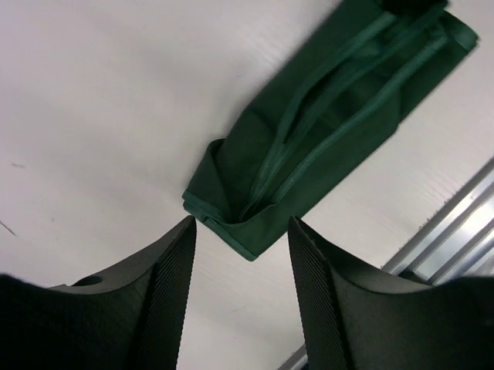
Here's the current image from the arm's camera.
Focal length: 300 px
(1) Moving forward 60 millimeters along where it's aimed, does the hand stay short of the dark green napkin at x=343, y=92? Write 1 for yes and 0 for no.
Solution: 1
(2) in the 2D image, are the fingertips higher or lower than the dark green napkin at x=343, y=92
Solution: Lower.
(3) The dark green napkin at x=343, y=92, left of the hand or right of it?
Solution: Right.
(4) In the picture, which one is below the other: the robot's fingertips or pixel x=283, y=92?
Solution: The robot's fingertips.
